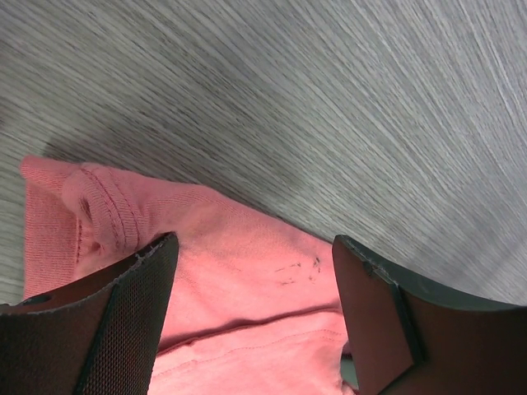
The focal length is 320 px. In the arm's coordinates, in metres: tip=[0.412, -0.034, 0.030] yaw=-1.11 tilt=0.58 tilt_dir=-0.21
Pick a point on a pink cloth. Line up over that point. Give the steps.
Pink cloth: pixel (255, 327)
Going straight down, the gripper lands at: (247, 226)
Offset right in the image ≈ 0.004 m
Offset up in the image ≈ -0.070 m
Image right, in the arm's axes = (cos(yaw), sin(yaw)) = (cos(-1.11), sin(-1.11)) = (0.445, -0.896)
Image up, in the arm's axes = (-sin(yaw), cos(yaw)) = (0.896, 0.445)
Move = offset right × image right + offset up × image up = 0.004 × (0.445, -0.896) + (-0.070) × (0.896, 0.445) = (-0.061, -0.035) m
Goal = tip + move = (0.412, -0.034) + (-0.061, -0.035) = (0.351, -0.069) m
Distance to move = √((-0.061)² + (-0.035)²) = 0.070 m
Lined up already (within 0.02 m)? 0.070 ≥ 0.02, so no
